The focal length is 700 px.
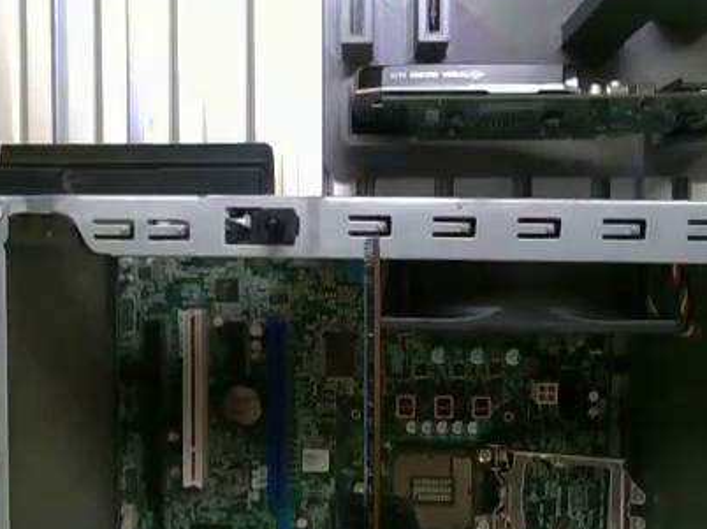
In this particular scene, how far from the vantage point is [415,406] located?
13.41 inches

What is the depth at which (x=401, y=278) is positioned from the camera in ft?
0.679

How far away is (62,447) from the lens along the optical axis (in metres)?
0.286

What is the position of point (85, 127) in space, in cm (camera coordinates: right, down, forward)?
(-13.8, -7.0, 35.4)

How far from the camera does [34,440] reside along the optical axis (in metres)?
0.261

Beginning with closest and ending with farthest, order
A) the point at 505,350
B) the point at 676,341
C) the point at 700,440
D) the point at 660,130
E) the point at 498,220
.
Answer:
1. the point at 498,220
2. the point at 700,440
3. the point at 676,341
4. the point at 660,130
5. the point at 505,350

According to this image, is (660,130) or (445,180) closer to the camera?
(660,130)

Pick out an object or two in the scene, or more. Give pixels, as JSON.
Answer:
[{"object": "ram", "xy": [373, 384]}]

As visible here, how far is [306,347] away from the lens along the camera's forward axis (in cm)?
34.3

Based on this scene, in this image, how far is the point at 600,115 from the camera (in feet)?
0.979

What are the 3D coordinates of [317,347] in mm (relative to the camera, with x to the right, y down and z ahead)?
(-18, 41, 343)

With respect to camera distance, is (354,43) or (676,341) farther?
(354,43)

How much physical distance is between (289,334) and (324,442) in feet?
0.185

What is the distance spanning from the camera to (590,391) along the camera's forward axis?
1.121ft

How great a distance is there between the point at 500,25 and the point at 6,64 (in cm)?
25.1

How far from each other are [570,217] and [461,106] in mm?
116

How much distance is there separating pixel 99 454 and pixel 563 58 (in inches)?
11.63

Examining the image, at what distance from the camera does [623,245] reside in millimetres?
185
